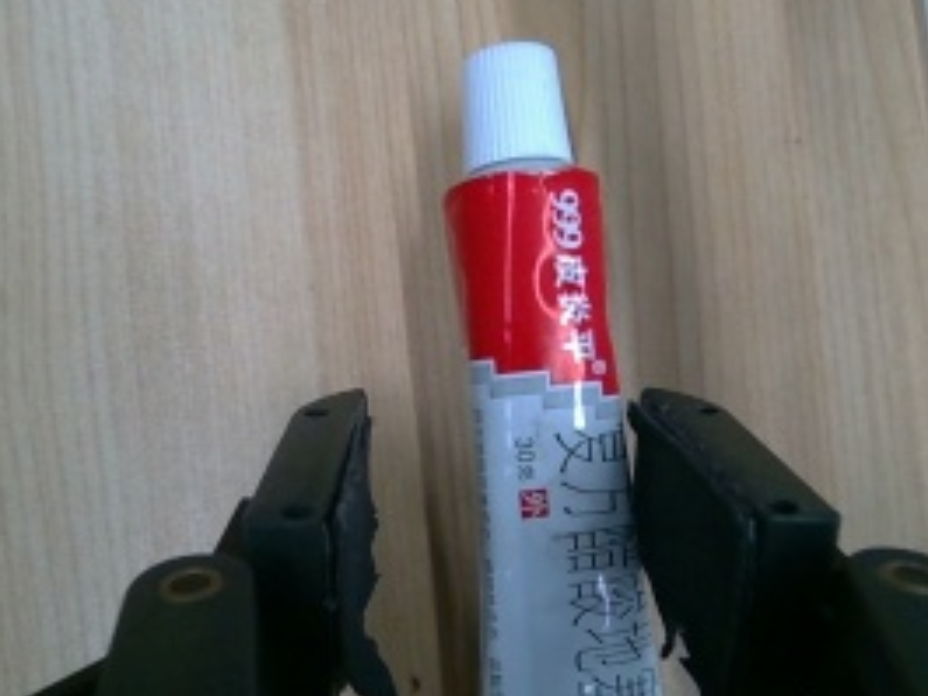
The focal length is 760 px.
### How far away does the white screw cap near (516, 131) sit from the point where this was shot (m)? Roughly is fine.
0.10 m

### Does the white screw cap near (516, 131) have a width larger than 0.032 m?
no

